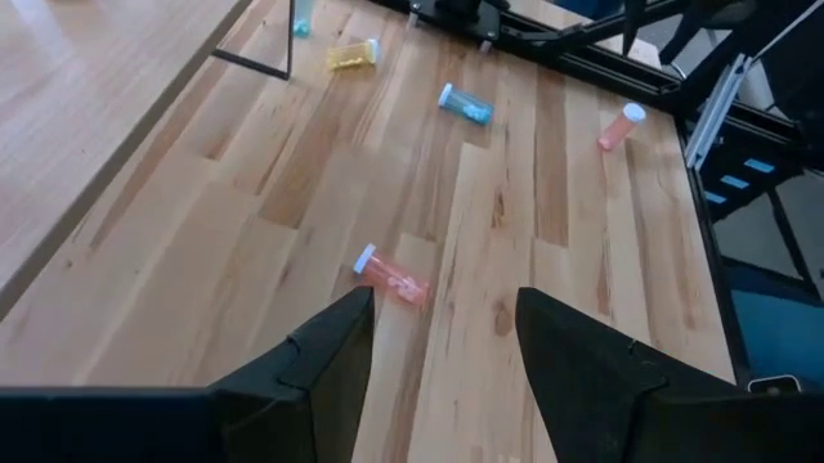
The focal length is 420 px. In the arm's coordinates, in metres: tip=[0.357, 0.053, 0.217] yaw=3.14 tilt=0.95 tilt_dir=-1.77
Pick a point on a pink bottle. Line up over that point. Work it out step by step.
Pink bottle: at (390, 273)
Where the gripper would land: (349, 430)
Gap right in the picture ≈ 0.025 m
Gap up in the picture ≈ 0.125 m
Picture right, in the arm's axes = (cos(yaw), sin(yaw)) = (cos(3.14), sin(3.14)) = (-1.000, 0.002)
Picture up, in the arm's axes = (-sin(yaw), cos(yaw)) = (-0.002, -1.000)
Move = gap right × picture right + gap up × picture up = 0.025 × (-1.000, 0.002) + 0.125 × (-0.002, -1.000) = (-0.025, -0.125) m
New position = tip + move = (0.357, 0.053) + (-0.025, -0.125) = (0.332, -0.072) m
Distance to move = √((-0.025)² + (-0.125)²) = 0.127 m
Already lined up (within 0.02 m)? 0.127 ≥ 0.02, so no
